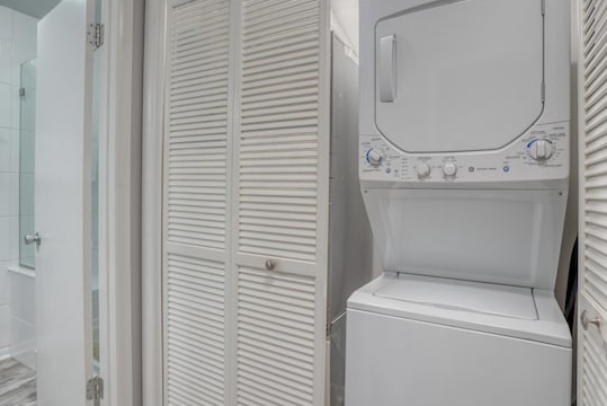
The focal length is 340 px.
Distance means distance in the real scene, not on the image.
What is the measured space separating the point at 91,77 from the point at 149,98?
0.88 feet

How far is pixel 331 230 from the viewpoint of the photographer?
125cm

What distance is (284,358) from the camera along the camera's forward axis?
127 cm

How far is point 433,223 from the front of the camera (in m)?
1.11

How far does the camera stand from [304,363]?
1232mm

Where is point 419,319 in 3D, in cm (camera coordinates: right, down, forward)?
(30, 30, 92)

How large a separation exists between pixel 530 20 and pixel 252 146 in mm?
915

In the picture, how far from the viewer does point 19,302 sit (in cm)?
243

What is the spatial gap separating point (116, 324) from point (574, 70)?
6.31 ft

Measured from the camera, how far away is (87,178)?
1518 mm

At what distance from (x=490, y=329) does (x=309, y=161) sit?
2.35 feet

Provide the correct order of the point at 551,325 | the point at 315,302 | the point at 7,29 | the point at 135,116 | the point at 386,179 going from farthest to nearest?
the point at 7,29 → the point at 135,116 → the point at 315,302 → the point at 386,179 → the point at 551,325

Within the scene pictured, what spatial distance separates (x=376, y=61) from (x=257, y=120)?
495mm

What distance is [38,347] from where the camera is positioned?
6.20 ft

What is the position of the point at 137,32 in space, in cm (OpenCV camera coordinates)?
(-78, -80, 154)

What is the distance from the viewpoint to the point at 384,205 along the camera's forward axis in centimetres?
113

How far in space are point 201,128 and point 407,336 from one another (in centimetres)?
111

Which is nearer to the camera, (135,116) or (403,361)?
(403,361)

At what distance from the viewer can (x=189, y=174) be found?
148 centimetres

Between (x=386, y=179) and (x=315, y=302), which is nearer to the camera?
(x=386, y=179)

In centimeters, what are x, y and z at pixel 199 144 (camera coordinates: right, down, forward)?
(-45, -25, 144)

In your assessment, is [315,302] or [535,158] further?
[315,302]

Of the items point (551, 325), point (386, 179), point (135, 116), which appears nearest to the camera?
point (551, 325)
